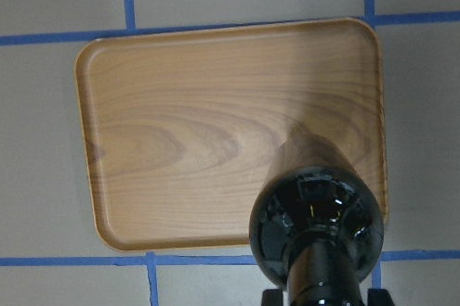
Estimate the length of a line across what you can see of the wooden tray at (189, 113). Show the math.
True size ≈ 31.0 cm
Edge pixels: (86, 148), (382, 124)
Apparent size = √((382 - 86)² + (148 - 124)²) = 297 px
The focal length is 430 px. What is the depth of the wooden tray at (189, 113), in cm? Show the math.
Distance from the camera = focal length · true size / apparent size = 430 · 31.0 / 297 = 44.9 cm
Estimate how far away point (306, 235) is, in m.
0.20
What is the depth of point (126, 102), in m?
0.45
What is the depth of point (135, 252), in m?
0.47
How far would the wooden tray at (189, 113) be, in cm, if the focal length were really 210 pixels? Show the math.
Distance from the camera = focal length · true size / apparent size = 210 · 31.0 / 297 = 21.9 cm
